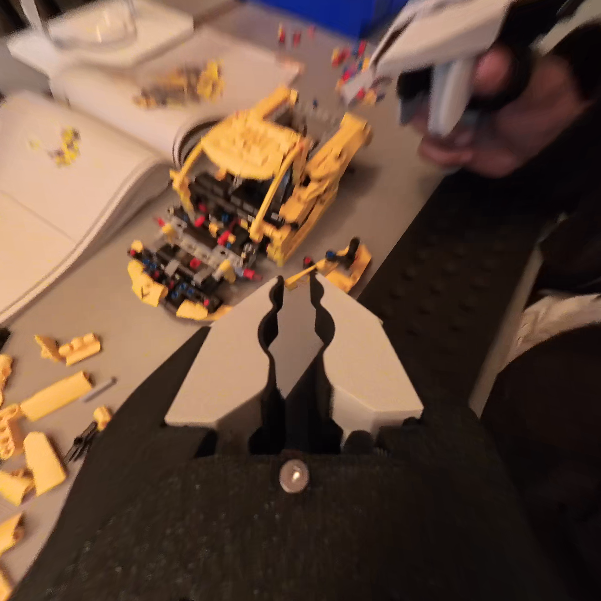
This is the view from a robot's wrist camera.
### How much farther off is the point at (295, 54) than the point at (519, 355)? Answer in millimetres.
178

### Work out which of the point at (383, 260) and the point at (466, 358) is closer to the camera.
point at (466, 358)

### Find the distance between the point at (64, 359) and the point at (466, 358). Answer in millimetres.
299

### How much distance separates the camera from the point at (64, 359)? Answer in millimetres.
194

